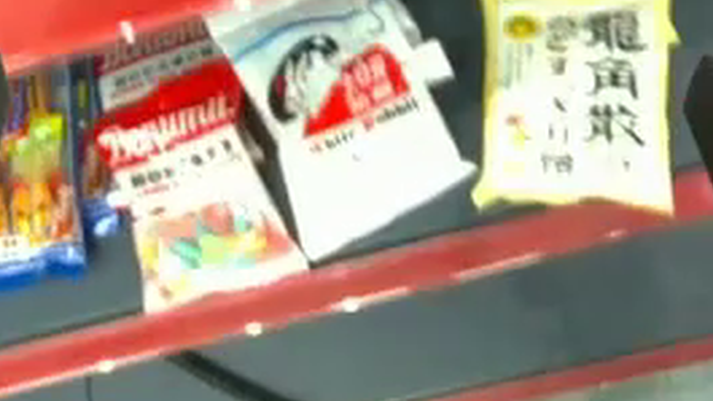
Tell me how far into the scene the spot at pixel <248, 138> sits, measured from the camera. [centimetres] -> 68 cm
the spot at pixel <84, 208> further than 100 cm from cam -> No
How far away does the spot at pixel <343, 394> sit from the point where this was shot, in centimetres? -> 103 cm
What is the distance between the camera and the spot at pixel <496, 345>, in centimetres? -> 102 cm
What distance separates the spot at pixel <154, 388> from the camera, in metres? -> 1.06 m
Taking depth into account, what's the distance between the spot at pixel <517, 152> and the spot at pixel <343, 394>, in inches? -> 19 in
